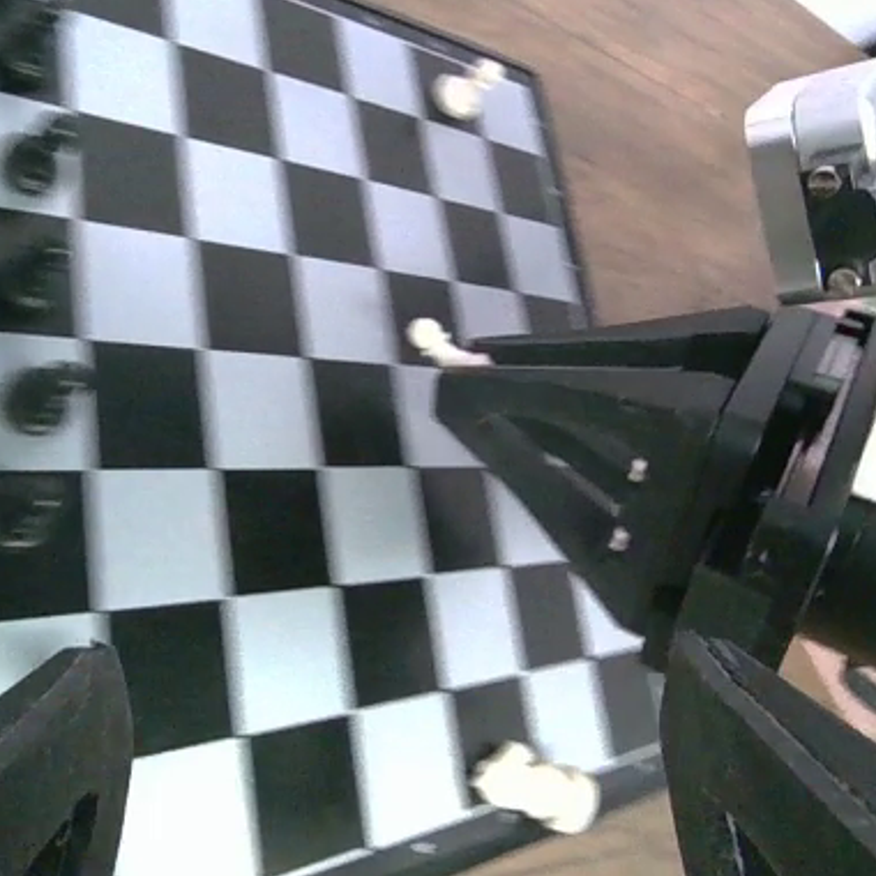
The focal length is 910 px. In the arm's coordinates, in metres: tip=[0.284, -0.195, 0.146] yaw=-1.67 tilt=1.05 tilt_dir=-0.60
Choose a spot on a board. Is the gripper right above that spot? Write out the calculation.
Board: pixel (340, 614)
Going straight down, the gripper lands at: (20, 736)
Offset right in the image ≈ 0.077 m
Offset up in the image ≈ 0.031 m
Image right, in the arm's axes = (cos(yaw), sin(yaw)) = (cos(-1.67), sin(-1.67)) = (-0.099, -0.995)
Image up, in the arm's axes = (-sin(yaw), cos(yaw)) = (0.995, -0.099)
Move = offset right × image right + offset up × image up = 0.077 × (-0.099, -0.995) + 0.031 × (0.995, -0.099) = (0.023, -0.080) m
Goal = tip + move = (0.284, -0.195) + (0.023, -0.080) = (0.307, -0.275) m
Distance to move = √(0.023² + (-0.080)²) = 0.083 m
Lined up (within 0.02 m)? 0.083 ≥ 0.02, so no
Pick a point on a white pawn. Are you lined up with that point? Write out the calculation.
White pawn: pixel (457, 93)
Going straight down, the gripper lands at: (20, 736)
Offset right in the image ≈ 0.118 m
Offset up in the image ≈ 0.218 m
Image right, in the arm's axes = (cos(yaw), sin(yaw)) = (cos(-1.67), sin(-1.67)) = (-0.099, -0.995)
Image up, in the arm's axes = (-sin(yaw), cos(yaw)) = (0.995, -0.099)
Move = offset right × image right + offset up × image up = 0.118 × (-0.099, -0.995) + 0.218 × (0.995, -0.099) = (0.205, -0.139) m
Goal = tip + move = (0.284, -0.195) + (0.205, -0.139) = (0.489, -0.334) m
Distance to move = √(0.205² + (-0.139)²) = 0.248 m
Lined up (within 0.02 m)? 0.248 ≥ 0.02, so no
